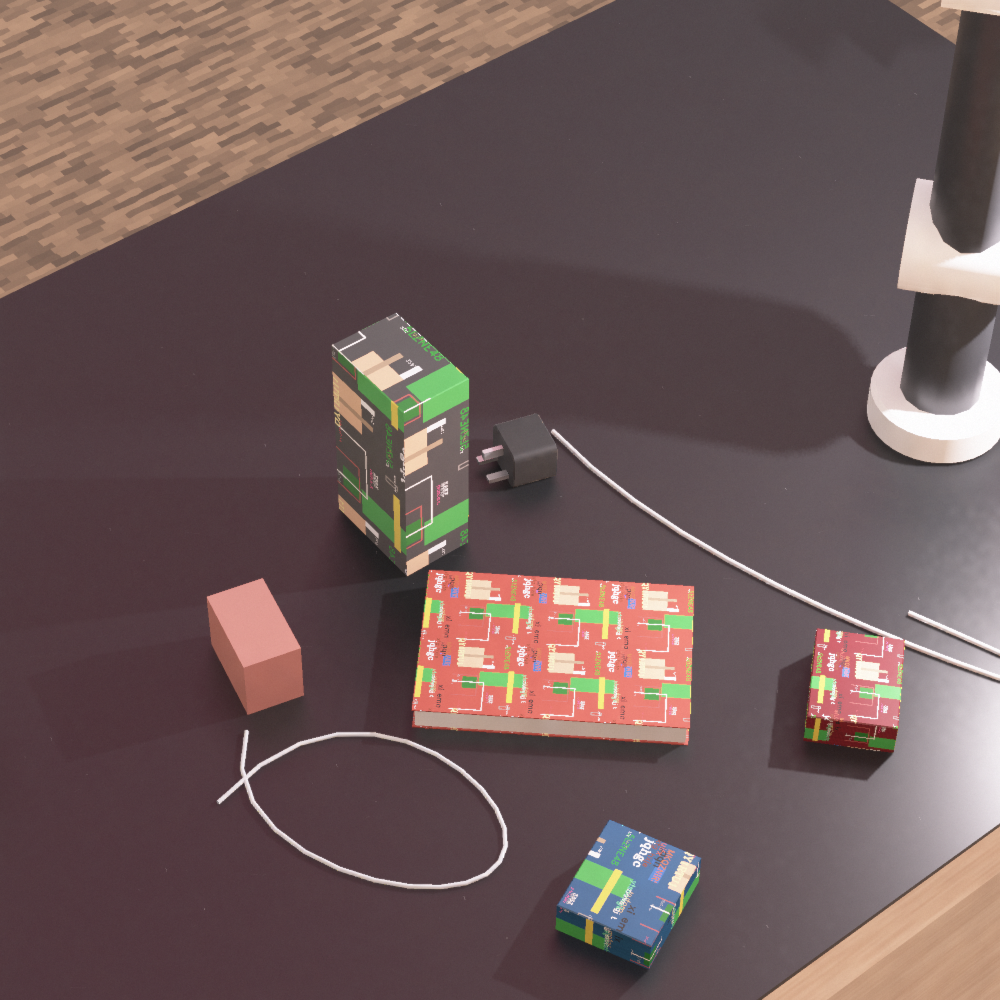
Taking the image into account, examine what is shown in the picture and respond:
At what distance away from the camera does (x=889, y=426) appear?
215.1cm

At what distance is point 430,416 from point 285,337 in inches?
12.99

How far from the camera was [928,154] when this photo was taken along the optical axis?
2.430 metres

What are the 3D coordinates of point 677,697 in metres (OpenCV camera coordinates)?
(0.131, 0.146, 1.958)

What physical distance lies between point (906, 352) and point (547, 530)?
32.6cm

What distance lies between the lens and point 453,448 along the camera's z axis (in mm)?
2001

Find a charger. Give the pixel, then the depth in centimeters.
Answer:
[521, 451], 210.9 centimeters

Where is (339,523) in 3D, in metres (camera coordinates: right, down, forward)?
(-0.128, 0.019, 2.103)

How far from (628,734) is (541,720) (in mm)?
65

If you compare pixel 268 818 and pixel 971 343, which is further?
pixel 971 343

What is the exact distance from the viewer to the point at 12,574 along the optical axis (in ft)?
6.763

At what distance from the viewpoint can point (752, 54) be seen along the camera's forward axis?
253.1 cm

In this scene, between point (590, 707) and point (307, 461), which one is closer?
point (590, 707)

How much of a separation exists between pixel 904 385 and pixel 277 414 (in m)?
0.515

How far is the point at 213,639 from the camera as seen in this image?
2001 millimetres

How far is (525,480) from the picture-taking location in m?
2.126

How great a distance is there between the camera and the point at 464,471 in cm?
202.8
